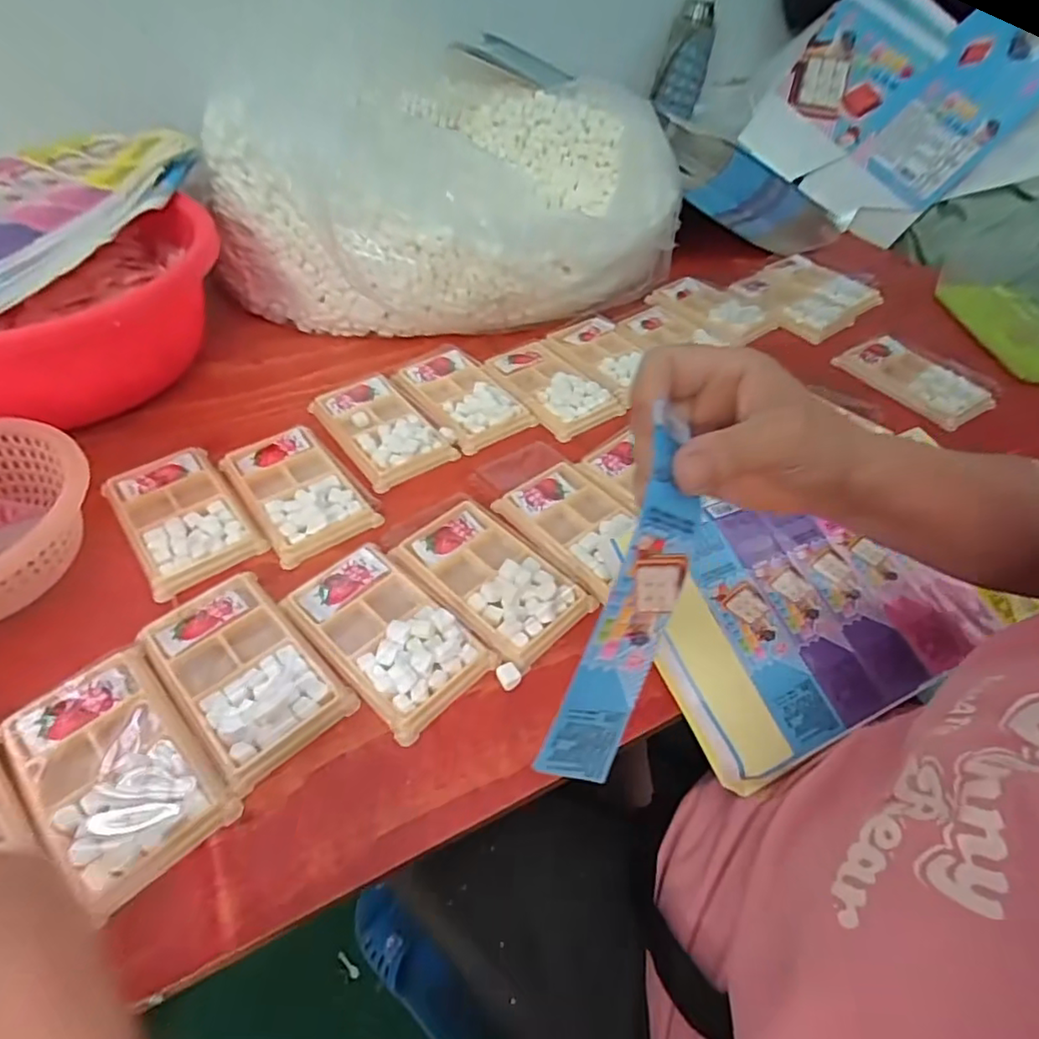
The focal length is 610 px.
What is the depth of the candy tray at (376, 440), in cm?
54.6
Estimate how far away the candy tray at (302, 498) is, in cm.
48.8
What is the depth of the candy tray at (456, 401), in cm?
57.7
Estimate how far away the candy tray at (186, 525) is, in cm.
46.6
